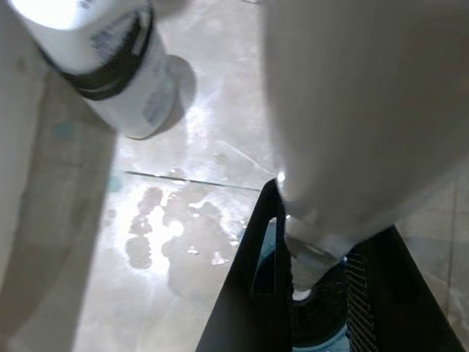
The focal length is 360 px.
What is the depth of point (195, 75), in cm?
44.0
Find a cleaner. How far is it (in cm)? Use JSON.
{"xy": [96, 37], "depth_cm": 22.8}
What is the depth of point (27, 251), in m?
0.391
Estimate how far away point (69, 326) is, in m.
0.391
